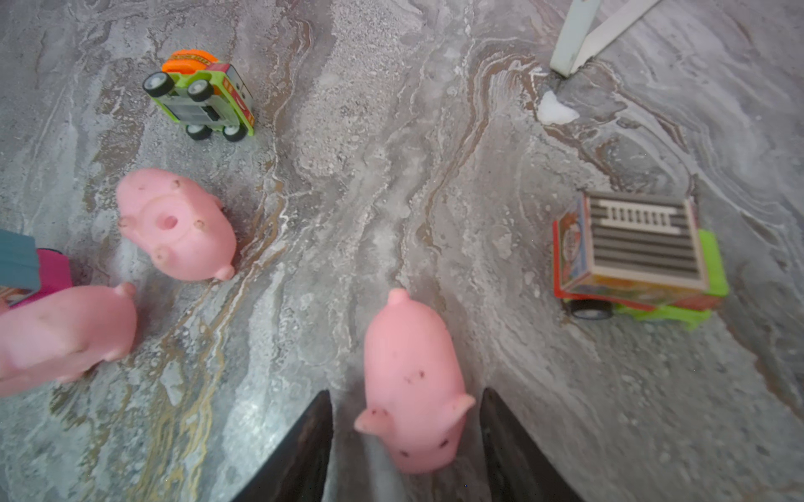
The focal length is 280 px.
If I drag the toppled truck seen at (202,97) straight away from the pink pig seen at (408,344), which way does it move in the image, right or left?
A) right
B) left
B
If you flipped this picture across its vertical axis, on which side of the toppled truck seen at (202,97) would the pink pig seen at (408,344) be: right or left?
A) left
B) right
A
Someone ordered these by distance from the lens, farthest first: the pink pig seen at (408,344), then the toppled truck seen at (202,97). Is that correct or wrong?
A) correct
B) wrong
B
